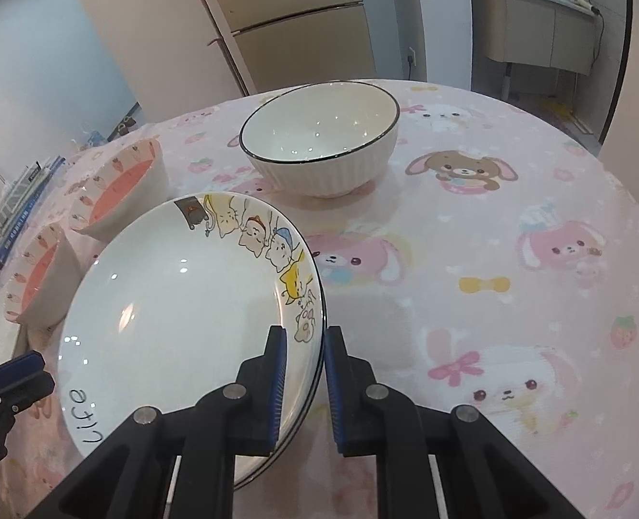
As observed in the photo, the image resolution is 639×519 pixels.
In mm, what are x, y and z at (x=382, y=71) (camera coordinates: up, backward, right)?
(1111, -1466, 387)

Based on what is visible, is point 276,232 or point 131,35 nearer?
point 276,232

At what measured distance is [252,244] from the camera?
0.19 metres

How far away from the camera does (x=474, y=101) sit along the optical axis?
0.27 m

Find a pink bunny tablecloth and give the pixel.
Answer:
(520, 319)

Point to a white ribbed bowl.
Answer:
(318,151)

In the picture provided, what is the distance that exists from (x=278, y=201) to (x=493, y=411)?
0.697 feet

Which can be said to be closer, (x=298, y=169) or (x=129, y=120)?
(x=298, y=169)

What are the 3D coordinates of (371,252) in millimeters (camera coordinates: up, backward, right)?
(5, -192, 34)

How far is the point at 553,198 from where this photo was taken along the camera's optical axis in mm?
183

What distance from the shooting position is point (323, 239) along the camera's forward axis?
20.6 centimetres

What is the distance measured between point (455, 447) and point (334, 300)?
0.412 feet

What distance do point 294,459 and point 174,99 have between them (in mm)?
1979

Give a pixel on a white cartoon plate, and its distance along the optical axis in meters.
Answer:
(179,310), 0.188 meters

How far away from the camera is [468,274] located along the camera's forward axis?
16.9cm

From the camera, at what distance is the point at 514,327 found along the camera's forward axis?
0.14 metres

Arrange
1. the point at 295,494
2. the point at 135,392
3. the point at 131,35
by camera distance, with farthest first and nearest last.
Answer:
the point at 131,35
the point at 135,392
the point at 295,494

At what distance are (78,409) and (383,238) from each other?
25.0 centimetres

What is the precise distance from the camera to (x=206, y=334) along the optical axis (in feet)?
0.57

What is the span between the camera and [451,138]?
241 millimetres
